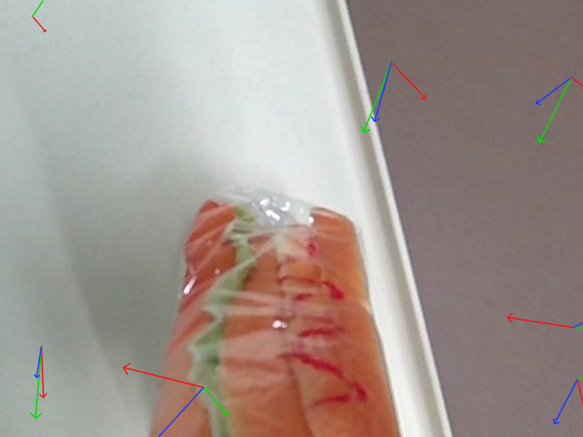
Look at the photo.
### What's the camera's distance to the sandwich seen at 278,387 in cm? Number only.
11.3

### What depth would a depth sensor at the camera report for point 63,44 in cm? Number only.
24.6

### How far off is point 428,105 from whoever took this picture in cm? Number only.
26.6

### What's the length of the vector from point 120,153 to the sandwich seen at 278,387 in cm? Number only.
15.9

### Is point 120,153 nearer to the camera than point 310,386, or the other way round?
point 310,386

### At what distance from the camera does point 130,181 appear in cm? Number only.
24.7

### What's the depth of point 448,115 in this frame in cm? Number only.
26.7

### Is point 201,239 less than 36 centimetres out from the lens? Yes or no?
yes

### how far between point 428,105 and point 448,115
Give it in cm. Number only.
1.0

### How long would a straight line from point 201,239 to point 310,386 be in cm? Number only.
7.6

